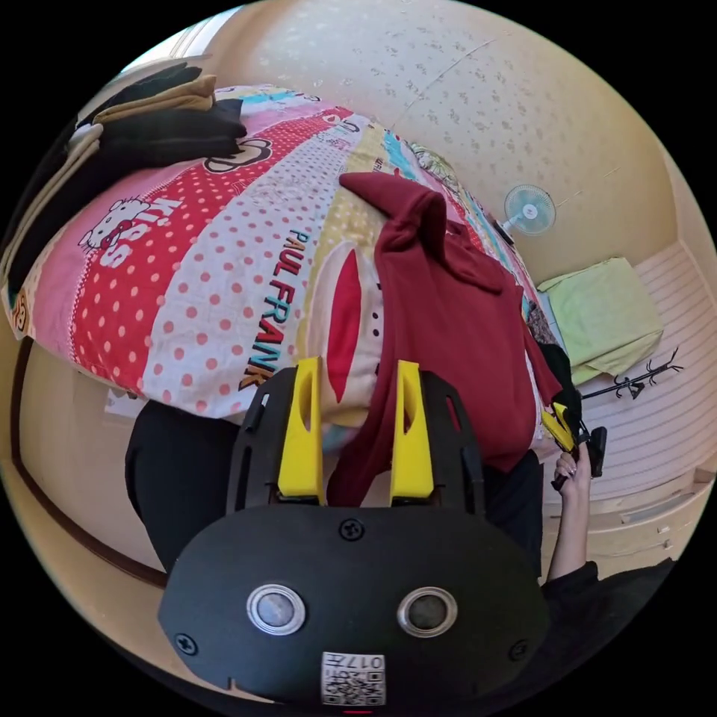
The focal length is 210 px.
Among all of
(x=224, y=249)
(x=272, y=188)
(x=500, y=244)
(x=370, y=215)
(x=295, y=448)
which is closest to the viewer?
(x=295, y=448)

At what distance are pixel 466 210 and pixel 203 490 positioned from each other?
1.427 m

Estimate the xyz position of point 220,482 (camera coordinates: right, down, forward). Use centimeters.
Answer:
(-11.8, 9.8, 13.8)

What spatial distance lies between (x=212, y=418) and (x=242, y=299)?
0.345 feet

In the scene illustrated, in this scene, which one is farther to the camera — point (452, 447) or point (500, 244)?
point (500, 244)

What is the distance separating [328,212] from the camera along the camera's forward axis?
263mm

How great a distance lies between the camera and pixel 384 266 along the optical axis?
0.267m

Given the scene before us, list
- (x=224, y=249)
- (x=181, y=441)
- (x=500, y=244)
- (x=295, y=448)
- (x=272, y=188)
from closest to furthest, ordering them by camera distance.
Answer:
1. (x=295, y=448)
2. (x=181, y=441)
3. (x=224, y=249)
4. (x=272, y=188)
5. (x=500, y=244)

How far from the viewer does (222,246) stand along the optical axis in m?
0.162

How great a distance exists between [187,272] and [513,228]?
81.12 inches

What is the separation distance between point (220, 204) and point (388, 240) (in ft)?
0.771

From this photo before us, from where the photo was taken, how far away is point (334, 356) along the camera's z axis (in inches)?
7.84

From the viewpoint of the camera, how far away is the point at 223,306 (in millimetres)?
153

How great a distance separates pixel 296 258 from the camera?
0.674 feet

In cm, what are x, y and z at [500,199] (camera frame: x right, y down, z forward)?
(118.8, -141.0, 121.0)

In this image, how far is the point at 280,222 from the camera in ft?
0.688

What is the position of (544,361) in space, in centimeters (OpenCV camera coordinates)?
(68.0, -1.4, 60.4)

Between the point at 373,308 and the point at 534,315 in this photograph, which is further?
the point at 534,315

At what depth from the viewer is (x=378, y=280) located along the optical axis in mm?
267

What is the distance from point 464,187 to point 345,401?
196.9 cm

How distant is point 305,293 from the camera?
7.85 inches

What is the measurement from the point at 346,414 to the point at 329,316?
98 mm

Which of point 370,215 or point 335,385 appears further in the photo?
point 370,215
